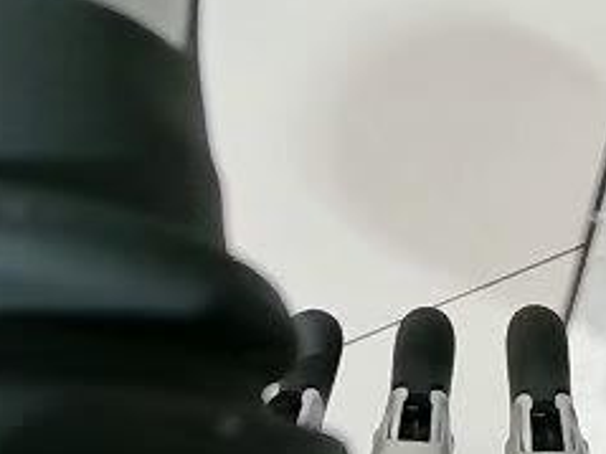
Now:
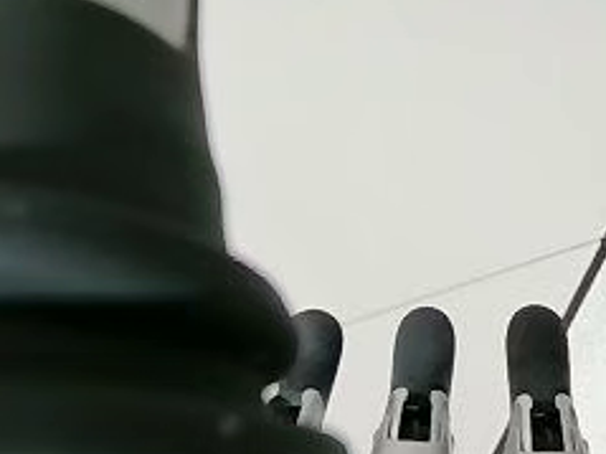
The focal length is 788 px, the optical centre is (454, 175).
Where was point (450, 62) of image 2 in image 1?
[402, 10]
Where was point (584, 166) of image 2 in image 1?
[553, 156]
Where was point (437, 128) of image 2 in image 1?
[398, 96]
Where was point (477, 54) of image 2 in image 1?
[431, 3]
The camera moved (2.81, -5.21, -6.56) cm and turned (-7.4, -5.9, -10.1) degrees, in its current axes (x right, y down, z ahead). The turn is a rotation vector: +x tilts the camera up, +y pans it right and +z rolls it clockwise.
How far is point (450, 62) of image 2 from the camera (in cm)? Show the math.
In image 1: (402, 10)
Lens distortion: small
With the camera's turn undone = (402, 10) rotated by (7.4, 5.9, 10.1) degrees = (523, -99)
Parallax in y = -99 - 62 = -161 px
Pixels from centre = -99 - 175 = -274 px
Depth = (focal length * move down - pixels from centre * move ahead) / parallax = (788 * (-5.21) - (-274) * (-6.56)) / (-161) = (-4105.48 - 1797.44) / (-161) = -5902.92 / (-161) = 36.7 cm
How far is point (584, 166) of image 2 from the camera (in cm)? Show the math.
In image 1: (553, 156)
Lens distortion: small
With the camera's turn undone = (553, 156) rotated by (7.4, 5.9, 10.1) degrees = (649, 78)
Parallax in y = 78 - 166 = -88 px
Pixels from centre = 78 - 175 = -97 px
Depth = (focal length * move down - pixels from centre * move ahead) / parallax = (788 * (-5.21) - (-97) * (-6.56)) / (-88) = (-4105.48 - 636.32) / (-88) = -4741.8 / (-88) = 53.9 cm
